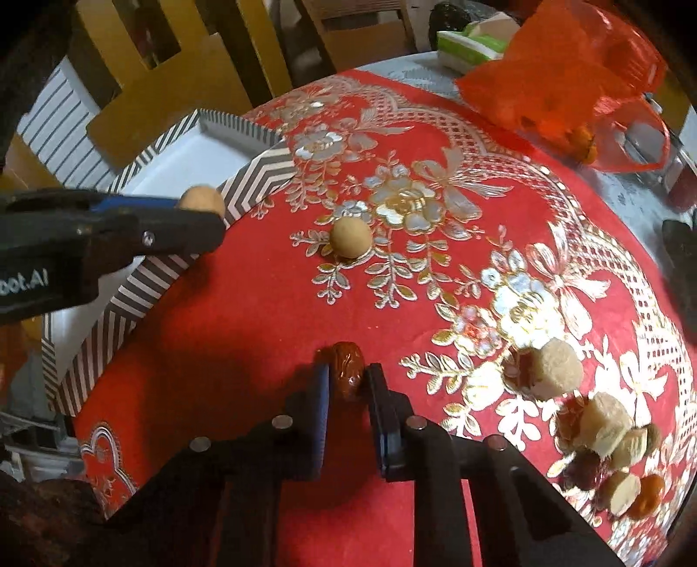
### Not the pixel distance, the real one: how far is point (366,350) from point (313,443)?
7 cm

### Not the pixel distance, the real one: how far is point (185,186) from point (429,347)?
27 cm

### Not the pixel distance, the real one: how far is point (428,174) from point (520,139)?
13 cm

### does the camera sit more than 7 cm from point (366,350)
Reply YES or NO.
YES

